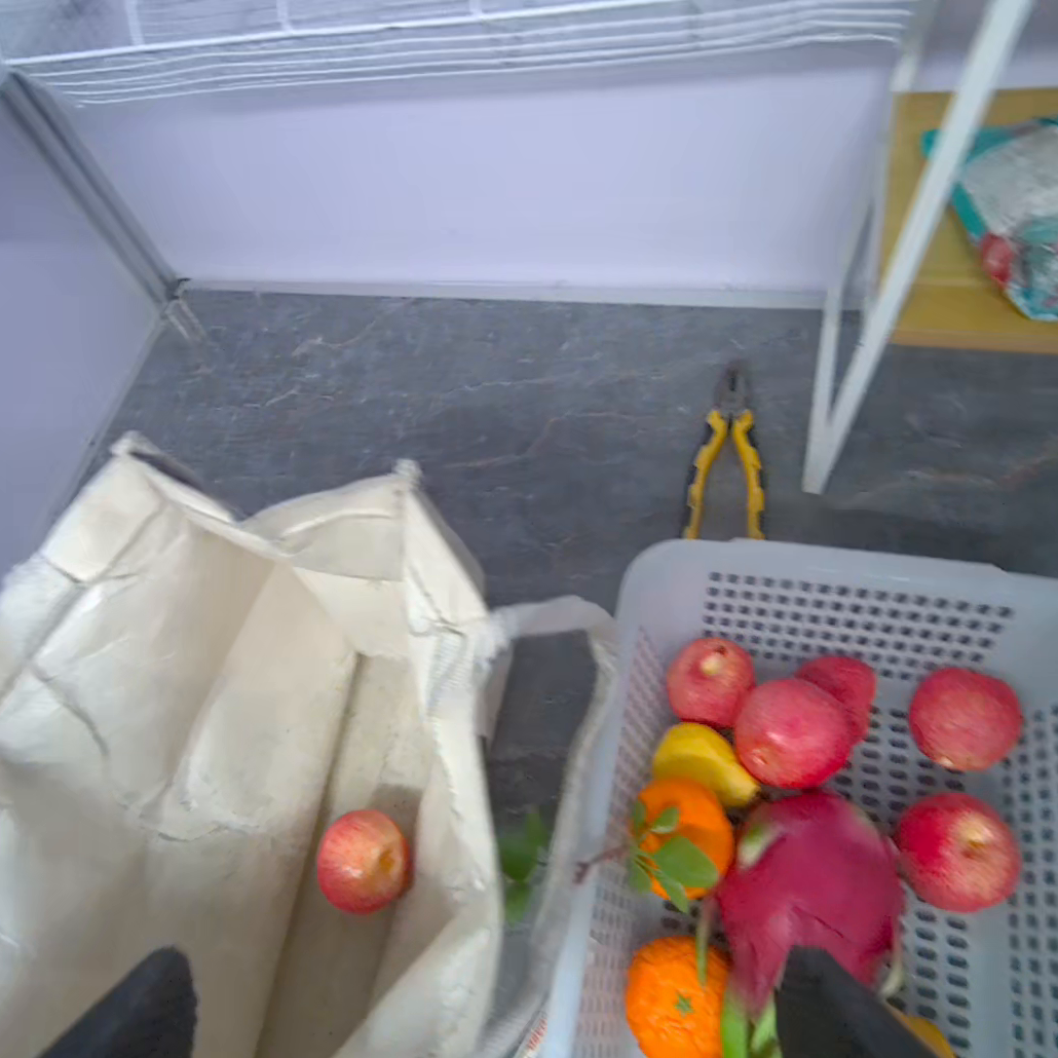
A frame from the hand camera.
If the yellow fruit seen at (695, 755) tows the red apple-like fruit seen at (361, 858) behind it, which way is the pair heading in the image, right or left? right
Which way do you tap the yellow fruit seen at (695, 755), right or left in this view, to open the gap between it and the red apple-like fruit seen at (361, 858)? right
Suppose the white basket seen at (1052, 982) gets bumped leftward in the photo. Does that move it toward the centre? yes
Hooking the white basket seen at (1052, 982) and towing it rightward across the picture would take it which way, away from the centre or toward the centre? away from the centre
